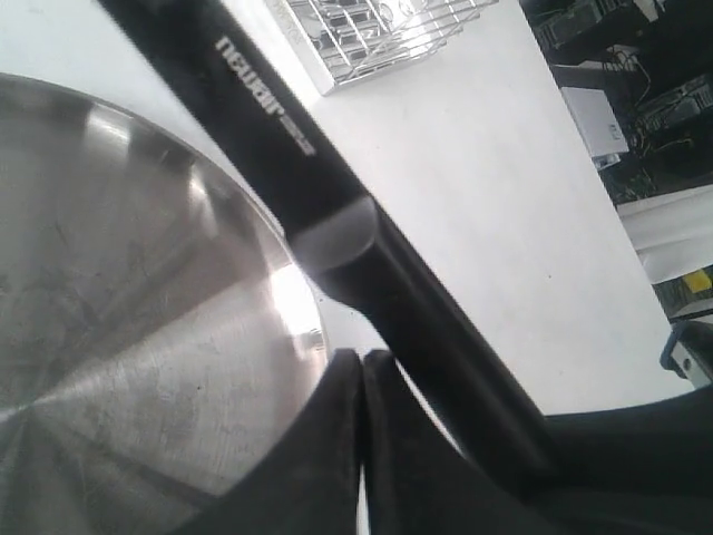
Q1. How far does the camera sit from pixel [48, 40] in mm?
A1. 256

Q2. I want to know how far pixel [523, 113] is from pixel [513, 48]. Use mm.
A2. 101

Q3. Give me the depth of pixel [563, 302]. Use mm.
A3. 493

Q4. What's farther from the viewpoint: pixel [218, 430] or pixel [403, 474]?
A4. pixel [218, 430]

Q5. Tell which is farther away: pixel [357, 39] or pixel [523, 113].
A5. pixel [523, 113]

